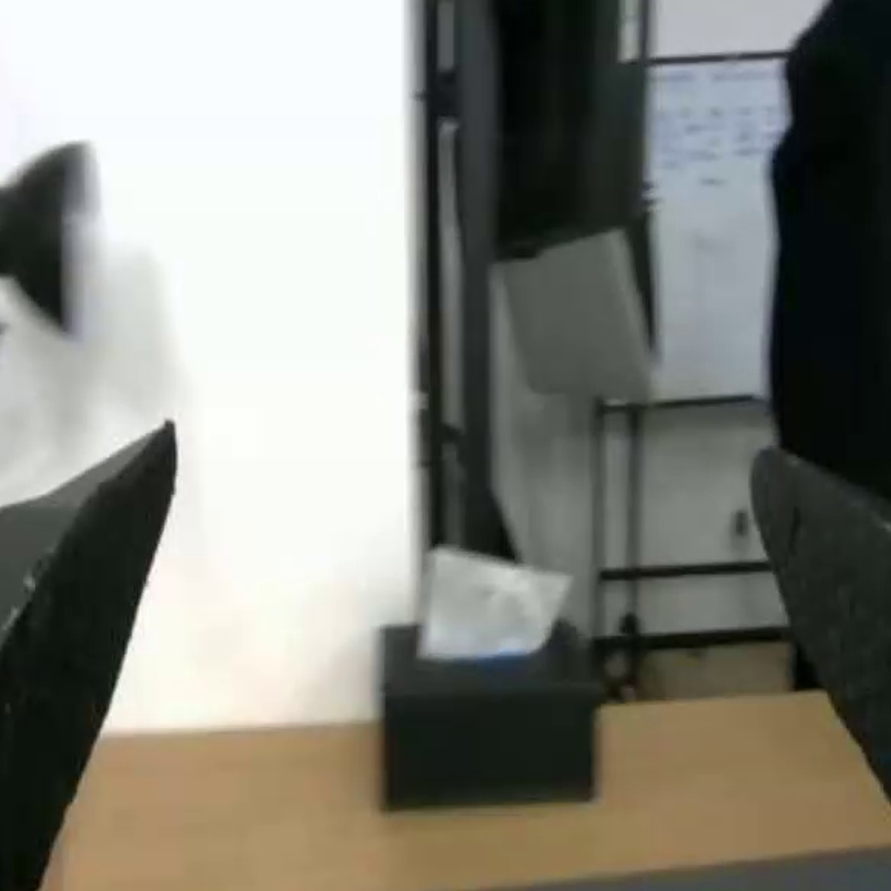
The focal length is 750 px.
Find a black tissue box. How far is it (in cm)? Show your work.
Pixel: (483, 728)
Opposite edges: (382, 718), (596, 712)
Size in the image = sqrt((596 - 382)^2 + (718 - 712)^2) = 214 px
Actual size ≈ 19.2 cm
Distance = focal length * actual size / size in the image = 750 * 19.2 / 214 = 67.3 cm
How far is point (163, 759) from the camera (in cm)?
77.7
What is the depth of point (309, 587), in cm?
82.2
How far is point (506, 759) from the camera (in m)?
0.677
